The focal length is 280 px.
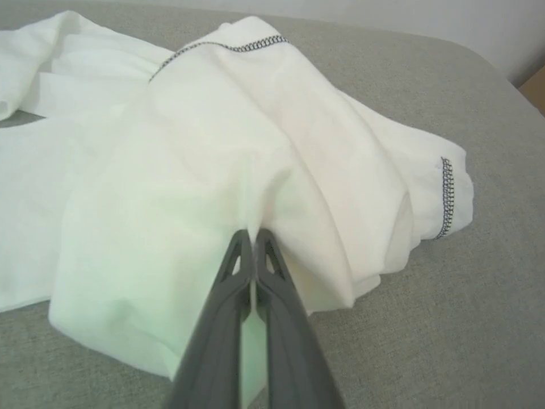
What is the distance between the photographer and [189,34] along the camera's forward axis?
256mm

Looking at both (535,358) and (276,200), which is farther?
(535,358)

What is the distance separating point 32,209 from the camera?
0.14 metres

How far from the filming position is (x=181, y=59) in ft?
0.45

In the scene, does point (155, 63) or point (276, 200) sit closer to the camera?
point (276, 200)

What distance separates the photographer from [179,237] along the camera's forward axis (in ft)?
0.35

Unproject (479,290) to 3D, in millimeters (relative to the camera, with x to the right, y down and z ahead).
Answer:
(146, 61, 197)

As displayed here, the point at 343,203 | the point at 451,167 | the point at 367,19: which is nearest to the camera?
the point at 343,203

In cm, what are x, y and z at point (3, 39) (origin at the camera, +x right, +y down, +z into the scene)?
(-21.5, -13.2, 19.9)

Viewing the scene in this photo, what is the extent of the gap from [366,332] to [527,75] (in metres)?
1.18

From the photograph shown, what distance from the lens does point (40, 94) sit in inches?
6.95

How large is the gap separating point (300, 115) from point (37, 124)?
0.16m

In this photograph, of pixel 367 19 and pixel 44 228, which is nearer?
pixel 44 228

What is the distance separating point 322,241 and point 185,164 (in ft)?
0.20

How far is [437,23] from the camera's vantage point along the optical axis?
24.01 inches

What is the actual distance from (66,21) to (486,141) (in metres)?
0.41

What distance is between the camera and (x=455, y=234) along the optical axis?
0.21 metres

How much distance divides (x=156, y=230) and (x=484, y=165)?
0.954 ft

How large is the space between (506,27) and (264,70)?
0.89 meters

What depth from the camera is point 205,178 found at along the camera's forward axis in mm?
104

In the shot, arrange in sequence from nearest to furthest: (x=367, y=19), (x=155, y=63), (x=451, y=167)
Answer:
(x=451, y=167), (x=155, y=63), (x=367, y=19)

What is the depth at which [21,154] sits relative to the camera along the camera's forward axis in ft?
0.50

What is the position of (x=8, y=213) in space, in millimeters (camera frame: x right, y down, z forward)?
(-137, 5, 136)
